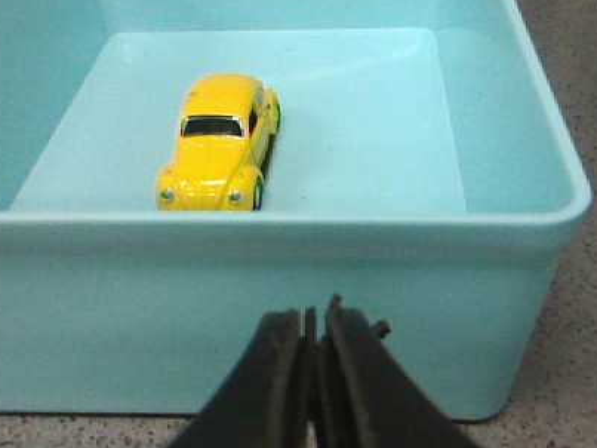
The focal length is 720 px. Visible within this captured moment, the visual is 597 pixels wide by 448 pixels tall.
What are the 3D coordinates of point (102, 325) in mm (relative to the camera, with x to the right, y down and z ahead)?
(-59, 31, 224)

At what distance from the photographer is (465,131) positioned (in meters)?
0.35

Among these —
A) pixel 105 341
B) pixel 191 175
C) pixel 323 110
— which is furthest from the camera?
pixel 323 110

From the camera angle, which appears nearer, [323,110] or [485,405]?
[485,405]

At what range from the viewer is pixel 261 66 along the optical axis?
0.45 m

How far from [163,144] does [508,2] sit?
197 millimetres

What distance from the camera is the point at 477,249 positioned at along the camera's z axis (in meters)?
0.19

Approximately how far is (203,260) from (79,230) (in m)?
0.03

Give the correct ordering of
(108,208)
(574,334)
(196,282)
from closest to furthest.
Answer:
1. (196,282)
2. (574,334)
3. (108,208)

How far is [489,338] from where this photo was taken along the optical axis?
21.9 centimetres

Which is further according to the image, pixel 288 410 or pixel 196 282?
pixel 196 282

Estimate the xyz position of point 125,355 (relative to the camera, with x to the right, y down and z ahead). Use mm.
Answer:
(-55, 42, 236)

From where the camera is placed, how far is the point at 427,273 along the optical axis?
7.84 inches

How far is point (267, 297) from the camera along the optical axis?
21.1 centimetres

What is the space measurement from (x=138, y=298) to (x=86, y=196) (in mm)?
163

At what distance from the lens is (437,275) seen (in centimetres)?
19.9

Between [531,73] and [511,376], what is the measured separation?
0.326ft

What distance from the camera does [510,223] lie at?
0.18 m

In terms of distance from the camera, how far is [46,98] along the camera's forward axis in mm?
398

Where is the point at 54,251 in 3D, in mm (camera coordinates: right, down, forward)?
(-66, 7, 200)

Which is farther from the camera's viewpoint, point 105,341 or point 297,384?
point 105,341

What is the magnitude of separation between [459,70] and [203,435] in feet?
1.09

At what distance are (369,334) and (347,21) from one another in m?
0.40
